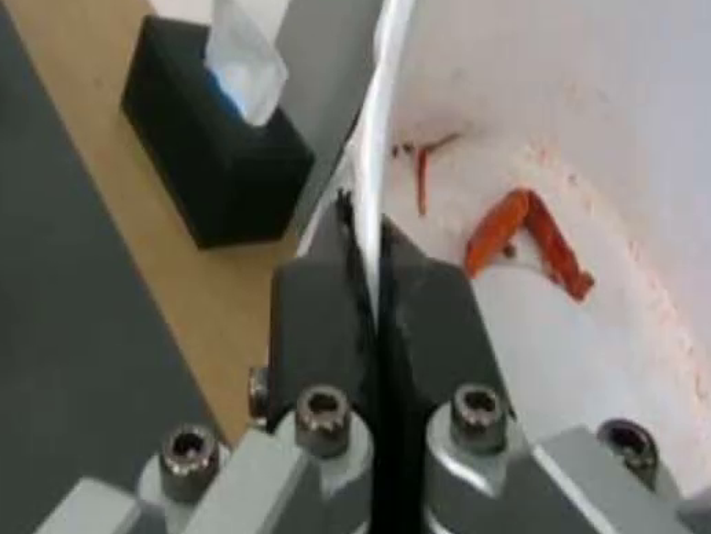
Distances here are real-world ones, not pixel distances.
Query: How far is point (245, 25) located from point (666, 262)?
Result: Approximately 0.554 meters.
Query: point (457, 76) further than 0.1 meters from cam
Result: yes
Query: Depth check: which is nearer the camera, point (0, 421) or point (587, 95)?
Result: Looks like point (587, 95).
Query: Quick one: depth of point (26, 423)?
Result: Its depth is about 0.483 meters.
